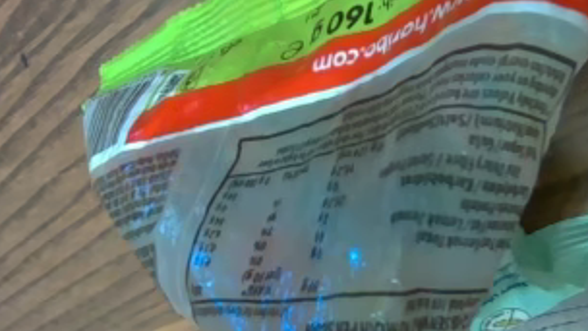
1. camera-to-spot at pixel (136,291) minus camera-to-spot at pixel (569,124)?
8.2 centimeters
2. camera-to-spot at pixel (107,293) minus camera-to-spot at pixel (558,128)?
8.7 centimeters
3. camera-to-spot at pixel (53,45) minus camera-to-spot at pixel (559,163)?
5.6 centimeters
4. What's the range from the camera to the spot at pixel (548,180)?
16.5 centimeters
5. Distance, the spot at pixel (53,45) to the spot at pixel (559,163)?
16.4 centimeters
6. Estimate the true distance between the spot at pixel (558,128) and the spot at pixel (107,293).
17.5 centimeters
7. If I drew a straight line from the spot at pixel (548,180) to the spot at pixel (136,291), how long would it be?
15.5 centimeters
